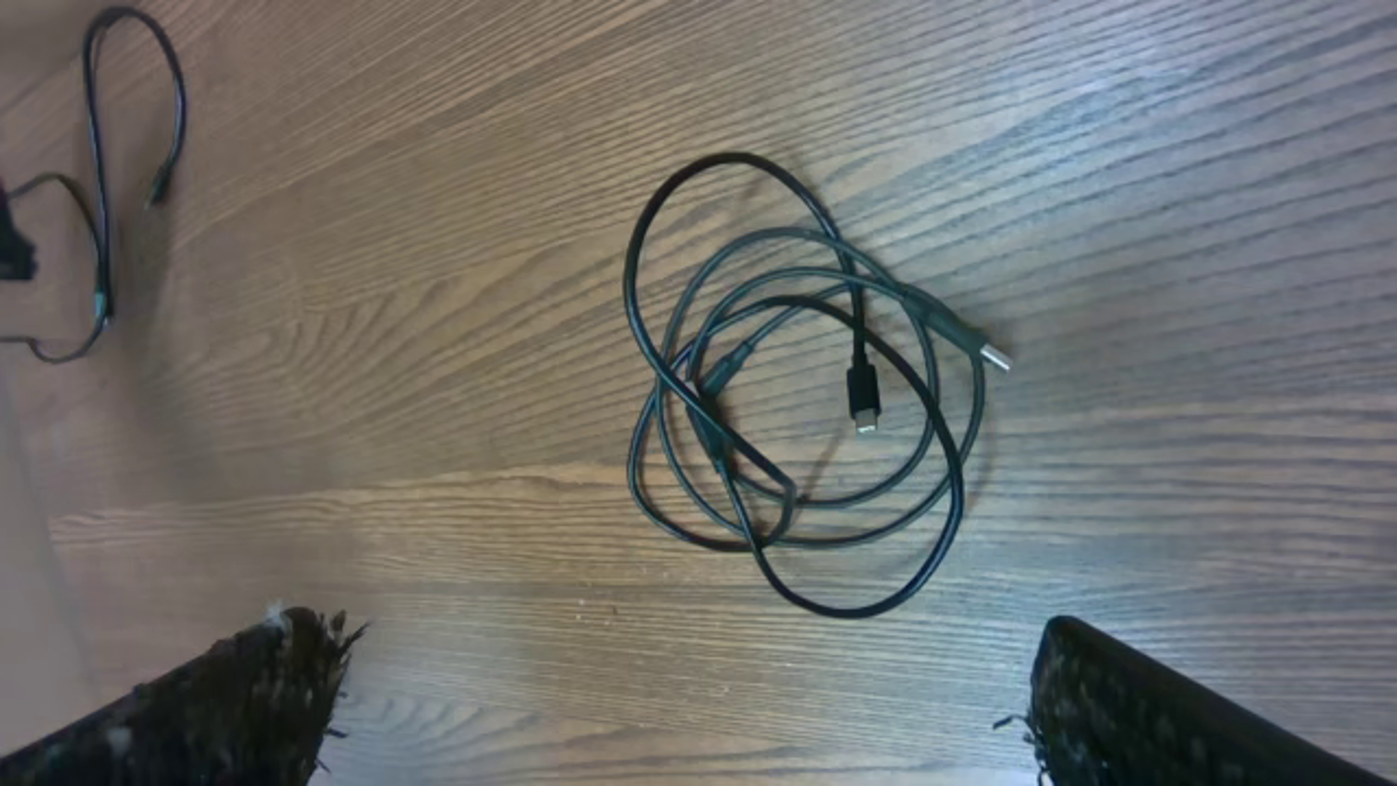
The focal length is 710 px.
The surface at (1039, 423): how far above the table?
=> 0.0 inches
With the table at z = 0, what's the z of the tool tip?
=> 9.4 inches
